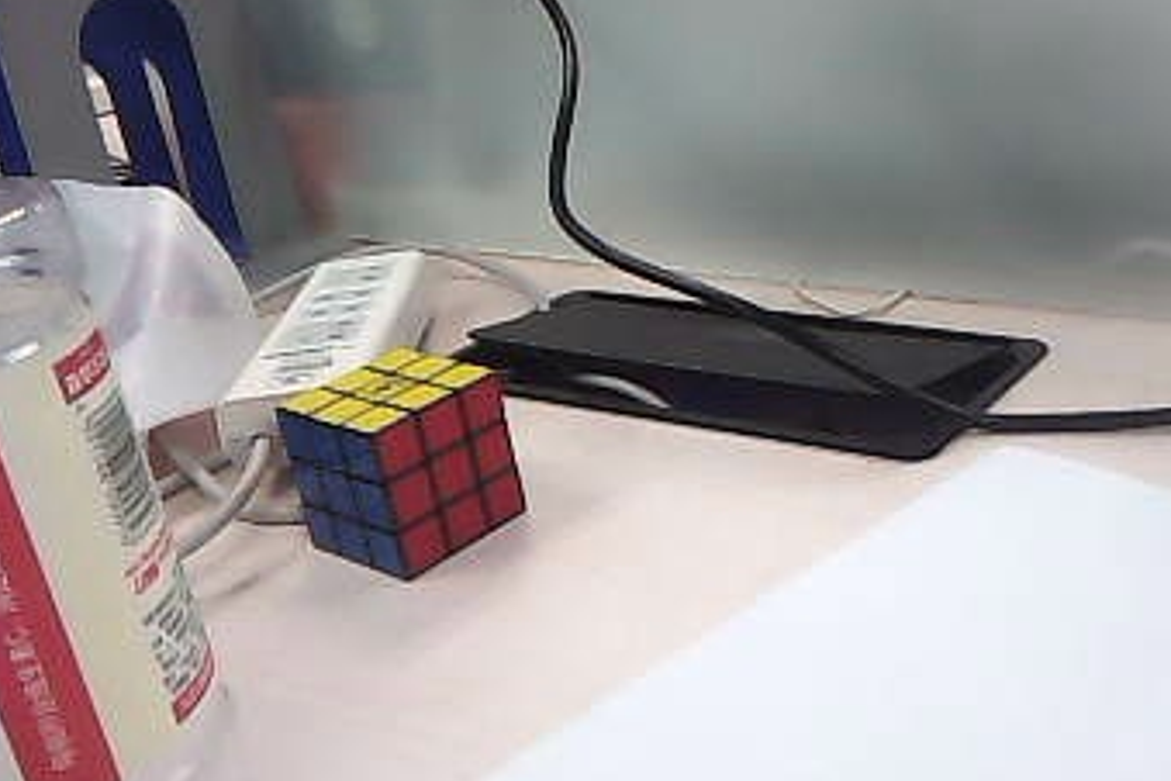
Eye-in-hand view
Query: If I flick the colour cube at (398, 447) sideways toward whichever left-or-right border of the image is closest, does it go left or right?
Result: left
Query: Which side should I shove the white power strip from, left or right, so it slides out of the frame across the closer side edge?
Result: right
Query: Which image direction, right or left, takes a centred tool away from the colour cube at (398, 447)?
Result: right
